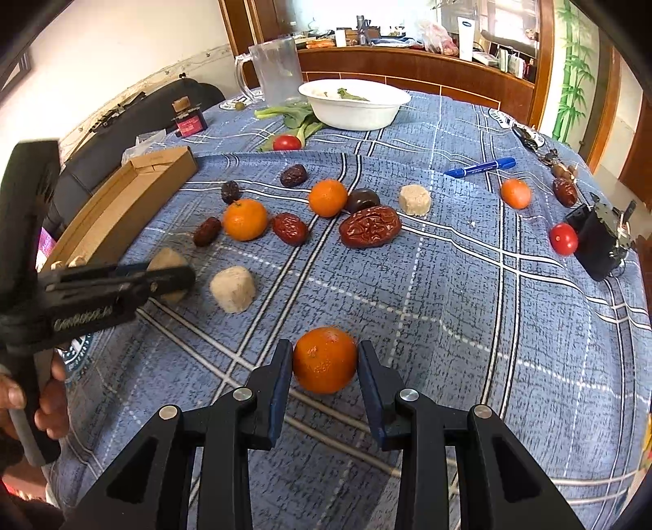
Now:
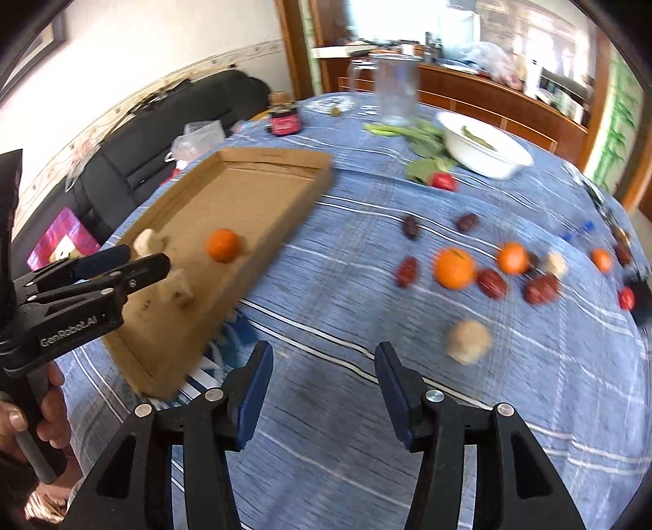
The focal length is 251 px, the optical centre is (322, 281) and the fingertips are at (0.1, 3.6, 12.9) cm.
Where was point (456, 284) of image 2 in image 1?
[237, 233]
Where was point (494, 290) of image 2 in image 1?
[289, 235]
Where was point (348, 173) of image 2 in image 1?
[211, 158]
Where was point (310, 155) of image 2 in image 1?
[176, 151]
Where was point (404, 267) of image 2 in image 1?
[201, 227]
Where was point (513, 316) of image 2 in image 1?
[316, 261]
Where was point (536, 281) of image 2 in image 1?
[356, 218]
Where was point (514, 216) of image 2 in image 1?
[366, 158]
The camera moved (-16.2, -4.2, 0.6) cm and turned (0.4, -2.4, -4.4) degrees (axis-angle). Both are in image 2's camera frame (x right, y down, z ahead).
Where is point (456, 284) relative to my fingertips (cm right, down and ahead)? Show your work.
In image 1: (237, 233)
Lens distortion: too large to triangulate
Depth ≈ 17.8 cm
Right of the camera ≈ 10.6 cm
Down from the camera ≈ 0.3 cm
Offset = (right, down, depth) − fingertips = (10.6, 0.3, 17.8) − (0.1, 3.6, 12.9) = (10.5, -3.3, 4.9) cm
Between the fingers? no
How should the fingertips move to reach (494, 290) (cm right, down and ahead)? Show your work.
In image 1: (289, 235)
Lens distortion: too large to triangulate
Depth ≈ 17.4 cm
Right of the camera ≈ 14.5 cm
Down from the camera ≈ 0.8 cm
Offset = (right, down, depth) − fingertips = (14.5, 0.8, 17.4) − (0.1, 3.6, 12.9) = (14.4, -2.8, 4.5) cm
Between the fingers? no
